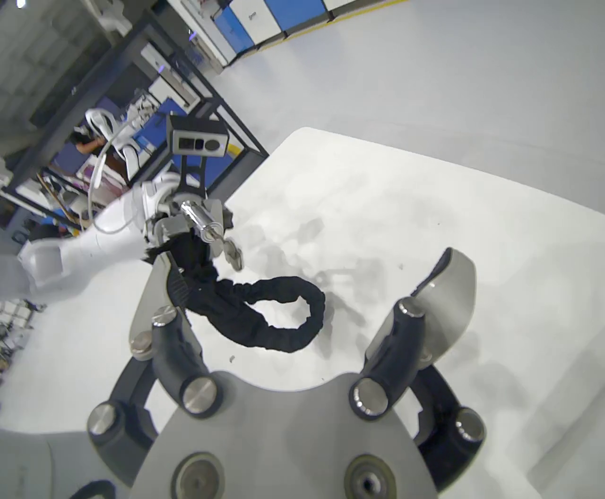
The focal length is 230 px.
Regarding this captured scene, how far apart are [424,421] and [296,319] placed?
0.305 metres

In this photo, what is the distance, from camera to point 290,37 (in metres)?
4.015

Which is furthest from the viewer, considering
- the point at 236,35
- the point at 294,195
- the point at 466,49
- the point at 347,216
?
the point at 236,35

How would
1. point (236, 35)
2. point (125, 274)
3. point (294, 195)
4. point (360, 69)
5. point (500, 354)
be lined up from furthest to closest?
point (236, 35)
point (125, 274)
point (360, 69)
point (294, 195)
point (500, 354)

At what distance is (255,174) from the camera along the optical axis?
681 millimetres

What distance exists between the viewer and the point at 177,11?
168.01 inches

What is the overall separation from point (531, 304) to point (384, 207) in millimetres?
227

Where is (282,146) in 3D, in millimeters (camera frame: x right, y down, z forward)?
(-30, -284, 680)

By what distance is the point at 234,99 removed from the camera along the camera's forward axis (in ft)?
12.351

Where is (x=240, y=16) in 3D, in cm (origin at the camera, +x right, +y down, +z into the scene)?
(-97.8, -430.6, 406.2)

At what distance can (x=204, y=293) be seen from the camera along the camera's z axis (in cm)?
22.0

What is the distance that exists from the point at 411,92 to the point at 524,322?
187.8cm

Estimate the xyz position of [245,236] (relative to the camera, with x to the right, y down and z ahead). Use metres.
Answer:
(-0.117, -0.010, 0.554)

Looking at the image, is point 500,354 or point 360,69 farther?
point 360,69

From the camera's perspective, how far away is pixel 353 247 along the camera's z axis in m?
0.374

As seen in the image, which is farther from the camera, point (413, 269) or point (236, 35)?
point (236, 35)

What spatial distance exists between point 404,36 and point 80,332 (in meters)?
4.620

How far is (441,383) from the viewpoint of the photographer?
0.247ft

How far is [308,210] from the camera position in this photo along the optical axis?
47.8 cm

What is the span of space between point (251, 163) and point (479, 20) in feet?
7.148

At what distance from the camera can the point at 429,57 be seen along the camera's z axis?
164.0 centimetres

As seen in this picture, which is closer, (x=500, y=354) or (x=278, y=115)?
(x=500, y=354)

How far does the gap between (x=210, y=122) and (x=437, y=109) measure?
5.351ft
